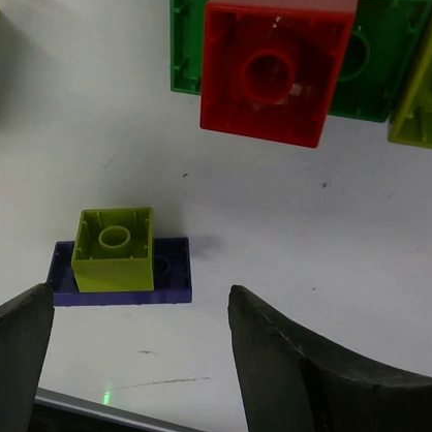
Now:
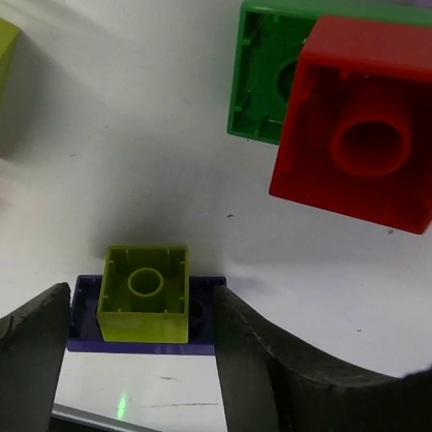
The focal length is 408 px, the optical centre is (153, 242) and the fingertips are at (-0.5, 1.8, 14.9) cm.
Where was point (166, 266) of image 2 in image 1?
[133, 225]
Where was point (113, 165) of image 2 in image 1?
[81, 131]
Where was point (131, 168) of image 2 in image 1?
[97, 134]
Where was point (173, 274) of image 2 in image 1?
[140, 236]
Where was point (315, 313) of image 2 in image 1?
[272, 272]
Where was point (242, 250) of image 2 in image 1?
[199, 210]
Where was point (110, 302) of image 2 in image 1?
[83, 254]
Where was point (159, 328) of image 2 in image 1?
[127, 278]
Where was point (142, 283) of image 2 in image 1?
[111, 238]
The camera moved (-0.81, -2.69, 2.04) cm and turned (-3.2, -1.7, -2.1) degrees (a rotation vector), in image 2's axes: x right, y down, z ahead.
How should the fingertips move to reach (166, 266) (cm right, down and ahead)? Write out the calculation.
In image 1: (133, 225)
Lens distortion: small
Without the rotation = (133, 225) rotated by (3.2, 1.7, 2.1) degrees = (146, 202)
Disparity in y = 202 - 266 = -64 px
Pixels from centre = 202 - 242 = -40 px
Depth = (focal length * move down - pixels from centre * move ahead) / disparity = (408 * (-2.69) - (-40) * 2.04) / (-64) = (-1097.52 - (-81.6)) / (-64) = -1015.92 / (-64) = 15.9 cm
Right of the camera = (x - centre x) * depth / focal length = (166 - 153) * 15.9 / 408 = 0.5 cm
Down from the camera = (y - centre y) * depth / focal length = (266 - 242) * 15.9 / 408 = 0.9 cm
From the fingertips = (right, down, depth) - fingertips = (0.5, 0.9, 15.9) - (-0.5, 1.8, 14.9) = (1.0, -0.9, 1.0) cm
Would closing now pinch that exact spot? maybe
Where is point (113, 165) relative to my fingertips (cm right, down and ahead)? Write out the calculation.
In image 1: (81, 131)
Lens distortion: small
Without the rotation = (81, 131) rotated by (3.2, 1.7, 2.1) degrees = (97, 104)
Disparity in y = 104 - 165 = -61 px
Pixels from centre = 104 - 242 = -138 px
Depth = (focal length * move down - pixels from centre * move ahead) / disparity = (408 * (-2.69) - (-138) * 2.04) / (-61) = (-1097.52 - (-281.52)) / (-61) = -816 / (-61) = 13.4 cm
Right of the camera = (x - centre x) * depth / focal length = (113 - 153) * 13.4 / 408 = -1.3 cm
Down from the camera = (y - centre y) * depth / focal length = (165 - 242) * 13.4 / 408 = -2.5 cm
From the fingertips = (right, down, depth) - fingertips = (-1.3, -2.5, 13.4) - (-0.5, 1.8, 14.9) = (-0.8, -4.3, -1.5) cm
Would closing now pinch that exact spot? no
